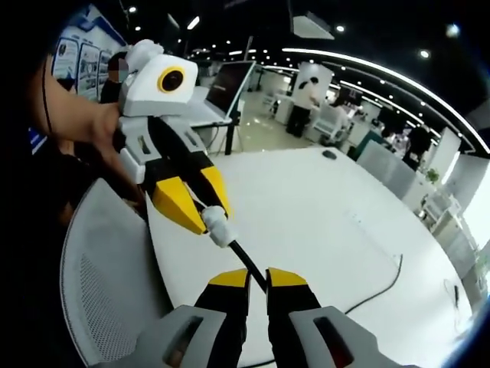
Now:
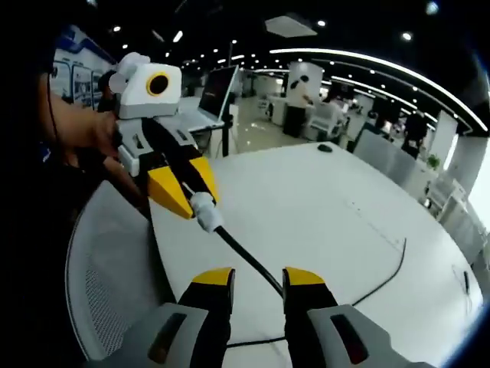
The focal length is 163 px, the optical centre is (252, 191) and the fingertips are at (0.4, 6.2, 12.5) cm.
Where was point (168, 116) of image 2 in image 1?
[177, 115]
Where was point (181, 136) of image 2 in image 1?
[190, 140]
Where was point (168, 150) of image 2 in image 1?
[177, 156]
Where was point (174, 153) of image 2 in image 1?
[184, 161]
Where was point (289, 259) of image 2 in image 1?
[282, 262]
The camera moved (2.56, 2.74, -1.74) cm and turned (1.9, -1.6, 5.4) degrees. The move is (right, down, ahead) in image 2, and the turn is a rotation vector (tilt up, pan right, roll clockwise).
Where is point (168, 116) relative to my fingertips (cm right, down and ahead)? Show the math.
Match in image 1: (177, 115)
Lens distortion: too large to triangulate
Depth ≈ 16.3 cm
Right of the camera ≈ -10.3 cm
Down from the camera ≈ -9.1 cm
From the fingertips = (right, down, depth) - fingertips = (-10.3, -9.1, 16.3) - (0.4, 6.2, 12.5) = (-10.7, -15.3, 3.8) cm
Between the fingers? no
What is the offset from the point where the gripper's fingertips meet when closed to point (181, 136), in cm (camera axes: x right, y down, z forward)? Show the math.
Match in image 1: (190, 140)
Lens distortion: too large to triangulate
Depth ≈ 15.6 cm
Right of the camera ≈ -7.7 cm
Down from the camera ≈ -5.9 cm
From the fingertips = (right, down, depth) - fingertips = (-7.7, -5.9, 15.6) - (0.4, 6.2, 12.5) = (-8.1, -12.1, 3.1) cm
Between the fingers? no
